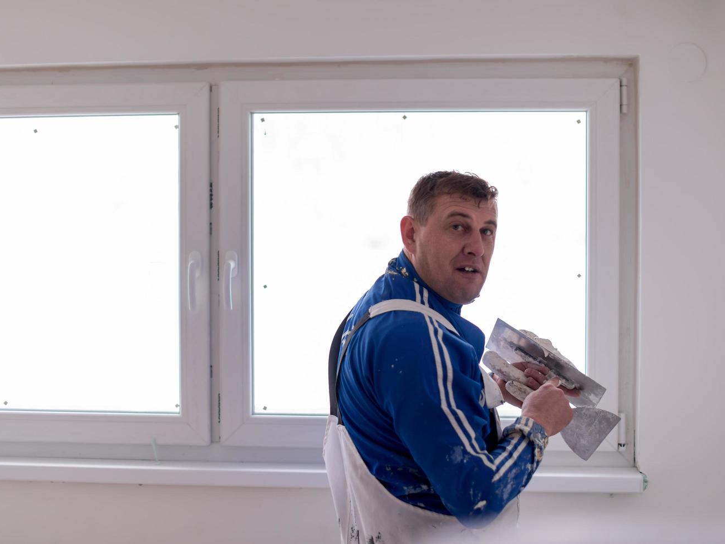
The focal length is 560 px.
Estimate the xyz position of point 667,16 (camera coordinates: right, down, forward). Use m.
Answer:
(0.85, -0.71, 1.55)

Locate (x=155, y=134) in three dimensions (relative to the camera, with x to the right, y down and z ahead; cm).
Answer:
(-64, -42, 170)

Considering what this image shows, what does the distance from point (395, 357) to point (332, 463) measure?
42 centimetres

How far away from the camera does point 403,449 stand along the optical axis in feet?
3.20

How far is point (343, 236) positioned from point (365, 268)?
0.38 ft

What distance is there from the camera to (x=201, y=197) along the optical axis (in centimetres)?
166

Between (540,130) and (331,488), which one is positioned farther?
(540,130)

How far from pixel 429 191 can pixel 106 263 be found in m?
1.15

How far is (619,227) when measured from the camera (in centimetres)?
160

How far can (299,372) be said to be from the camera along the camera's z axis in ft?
5.57

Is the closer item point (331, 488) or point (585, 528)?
point (331, 488)

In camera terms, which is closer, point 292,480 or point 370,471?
point 370,471

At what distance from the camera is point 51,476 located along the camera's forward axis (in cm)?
164

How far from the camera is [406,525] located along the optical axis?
97 centimetres

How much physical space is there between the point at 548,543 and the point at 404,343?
3.12ft

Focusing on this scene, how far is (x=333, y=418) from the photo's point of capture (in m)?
1.18

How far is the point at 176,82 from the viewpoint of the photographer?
5.46 ft

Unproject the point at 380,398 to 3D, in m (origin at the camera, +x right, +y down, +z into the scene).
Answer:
(0.03, 0.22, 0.95)

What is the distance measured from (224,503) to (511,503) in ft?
3.16

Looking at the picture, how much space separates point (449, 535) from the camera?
961 millimetres

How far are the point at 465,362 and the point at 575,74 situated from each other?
1084 mm
